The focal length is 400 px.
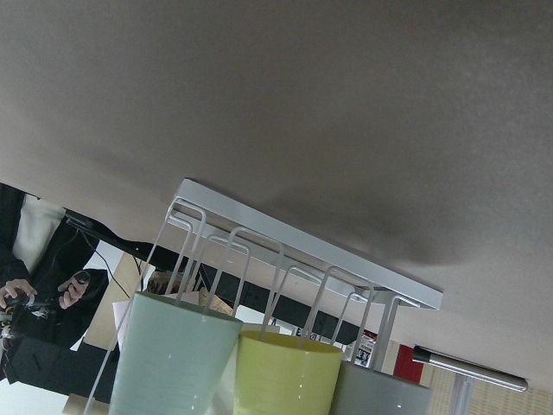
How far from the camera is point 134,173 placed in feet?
1.034

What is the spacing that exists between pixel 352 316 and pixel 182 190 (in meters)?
0.543

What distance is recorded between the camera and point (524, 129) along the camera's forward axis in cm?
11.5

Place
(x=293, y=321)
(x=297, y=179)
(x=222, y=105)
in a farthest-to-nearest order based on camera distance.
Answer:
(x=293, y=321) → (x=297, y=179) → (x=222, y=105)

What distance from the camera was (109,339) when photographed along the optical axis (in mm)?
1238

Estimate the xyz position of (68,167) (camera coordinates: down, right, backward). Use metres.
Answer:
(-0.040, -0.195, -0.376)

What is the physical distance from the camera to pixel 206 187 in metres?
0.277

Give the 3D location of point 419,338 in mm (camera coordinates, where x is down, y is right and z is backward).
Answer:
(221, 245, -690)

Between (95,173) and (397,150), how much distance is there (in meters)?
0.300

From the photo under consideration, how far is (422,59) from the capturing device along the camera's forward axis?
0.103 metres

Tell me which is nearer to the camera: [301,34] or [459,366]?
[301,34]

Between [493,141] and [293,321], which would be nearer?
[493,141]

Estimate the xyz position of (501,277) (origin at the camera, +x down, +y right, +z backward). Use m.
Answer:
(0.040, 0.135, -0.242)

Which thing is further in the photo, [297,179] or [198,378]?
[198,378]

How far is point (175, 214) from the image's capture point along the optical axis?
1.291ft

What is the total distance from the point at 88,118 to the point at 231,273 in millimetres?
572

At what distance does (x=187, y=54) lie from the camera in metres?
0.138

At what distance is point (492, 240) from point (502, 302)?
0.126 metres

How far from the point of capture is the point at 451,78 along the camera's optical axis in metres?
0.106

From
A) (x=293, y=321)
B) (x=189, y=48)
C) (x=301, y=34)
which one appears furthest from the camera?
(x=293, y=321)

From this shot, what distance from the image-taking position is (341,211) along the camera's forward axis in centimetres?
23.1

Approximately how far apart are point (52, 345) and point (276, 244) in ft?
3.592

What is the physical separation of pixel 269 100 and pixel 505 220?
0.370 feet
